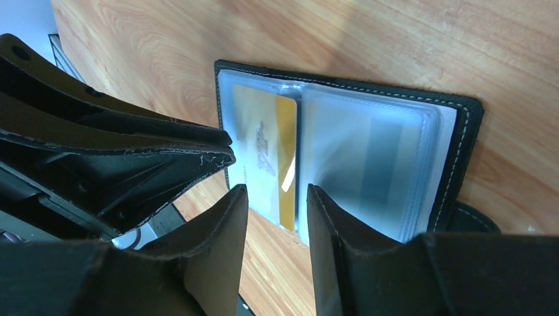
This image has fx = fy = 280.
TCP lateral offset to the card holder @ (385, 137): 2.0 in to the right
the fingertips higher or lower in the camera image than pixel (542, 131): lower
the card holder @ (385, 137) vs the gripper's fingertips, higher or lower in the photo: higher
